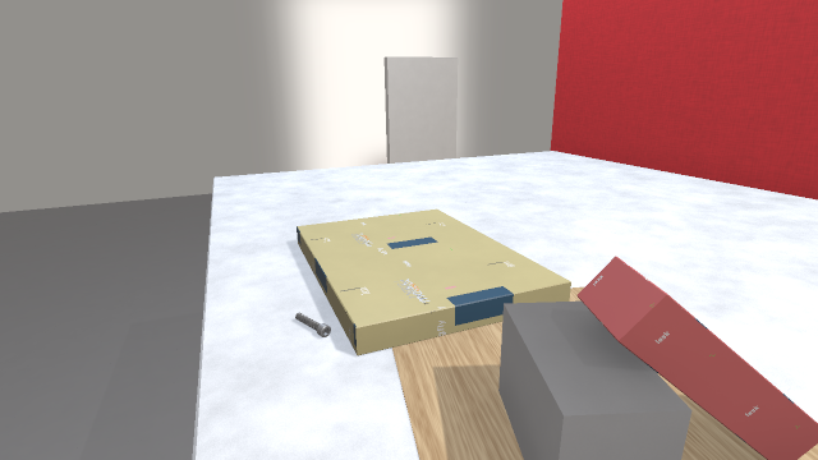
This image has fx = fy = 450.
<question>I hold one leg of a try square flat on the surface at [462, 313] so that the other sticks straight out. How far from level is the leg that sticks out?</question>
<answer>0°</answer>
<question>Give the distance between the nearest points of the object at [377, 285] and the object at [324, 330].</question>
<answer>1.0 centimetres</answer>
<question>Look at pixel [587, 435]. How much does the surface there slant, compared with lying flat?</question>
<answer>90°</answer>
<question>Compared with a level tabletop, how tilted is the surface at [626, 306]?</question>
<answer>50°</answer>
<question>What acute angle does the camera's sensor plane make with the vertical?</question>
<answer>18°</answer>
